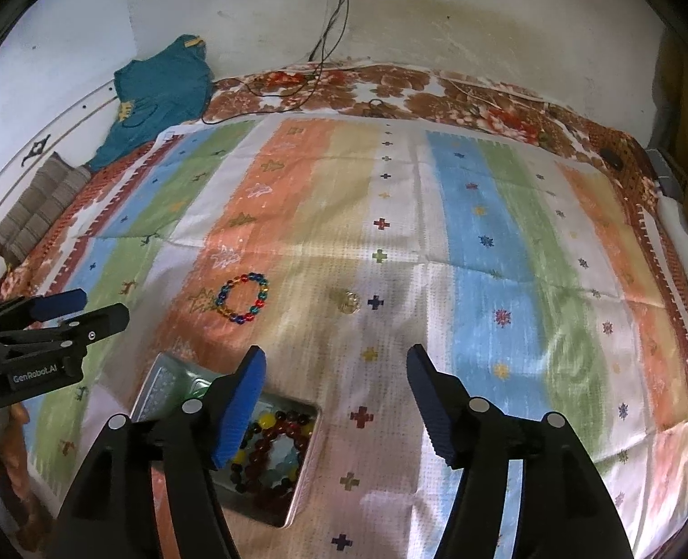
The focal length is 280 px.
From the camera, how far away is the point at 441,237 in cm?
32.4

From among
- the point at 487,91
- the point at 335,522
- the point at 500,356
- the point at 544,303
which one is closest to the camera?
the point at 335,522

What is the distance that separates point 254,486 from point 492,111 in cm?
86.8

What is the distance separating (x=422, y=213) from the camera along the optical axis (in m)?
0.351

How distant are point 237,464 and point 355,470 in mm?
98

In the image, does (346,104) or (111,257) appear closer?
(111,257)

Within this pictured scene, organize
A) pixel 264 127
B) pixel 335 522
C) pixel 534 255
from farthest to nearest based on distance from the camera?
pixel 264 127 > pixel 534 255 > pixel 335 522

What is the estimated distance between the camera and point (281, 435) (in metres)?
0.197

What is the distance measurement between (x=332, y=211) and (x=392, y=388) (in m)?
0.234

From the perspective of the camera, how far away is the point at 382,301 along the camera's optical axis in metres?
0.277

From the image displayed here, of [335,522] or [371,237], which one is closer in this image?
[335,522]

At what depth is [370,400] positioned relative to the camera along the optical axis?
219mm

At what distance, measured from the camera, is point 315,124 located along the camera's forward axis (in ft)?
1.727

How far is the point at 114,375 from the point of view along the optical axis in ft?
0.706

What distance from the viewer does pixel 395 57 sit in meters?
0.649

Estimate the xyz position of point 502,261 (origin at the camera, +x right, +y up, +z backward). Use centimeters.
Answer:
(19.6, 2.2, -30.4)

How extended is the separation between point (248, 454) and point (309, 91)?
0.809 metres

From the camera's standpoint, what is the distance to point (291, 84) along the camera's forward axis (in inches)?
26.80

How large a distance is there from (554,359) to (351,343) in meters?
0.225

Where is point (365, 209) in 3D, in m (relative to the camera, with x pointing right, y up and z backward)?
(0.028, 0.091, -0.355)

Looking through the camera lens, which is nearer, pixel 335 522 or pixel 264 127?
pixel 335 522

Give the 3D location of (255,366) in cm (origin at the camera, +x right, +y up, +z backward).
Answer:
(-3.7, -3.7, -11.0)

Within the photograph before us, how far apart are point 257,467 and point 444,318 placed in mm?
221
